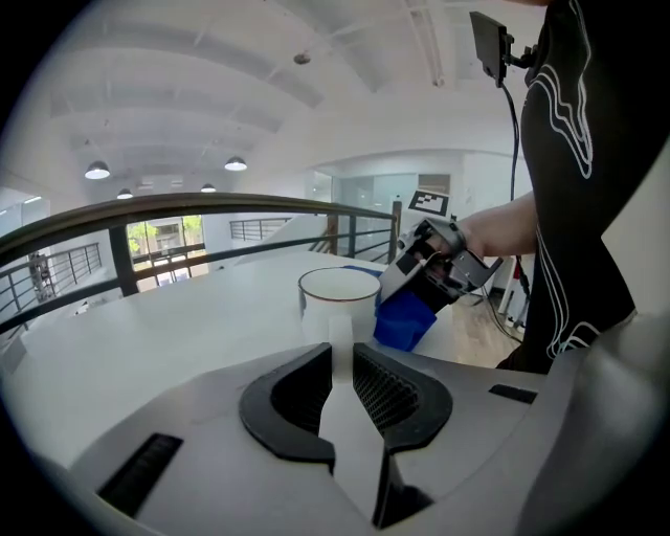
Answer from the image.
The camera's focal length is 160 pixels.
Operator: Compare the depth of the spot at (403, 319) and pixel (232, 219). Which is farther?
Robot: pixel (232, 219)
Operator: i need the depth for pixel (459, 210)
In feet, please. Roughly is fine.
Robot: 11
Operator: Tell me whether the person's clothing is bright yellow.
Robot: No, it's black.
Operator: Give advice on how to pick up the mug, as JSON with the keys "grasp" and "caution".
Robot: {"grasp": "close the jaws on the handle and lift straight up", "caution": "keep it upright in case it has something in it"}
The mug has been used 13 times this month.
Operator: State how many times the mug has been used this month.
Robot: 13 times
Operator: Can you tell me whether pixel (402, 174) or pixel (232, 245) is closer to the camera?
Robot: pixel (402, 174)
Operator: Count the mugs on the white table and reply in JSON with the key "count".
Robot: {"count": 1}
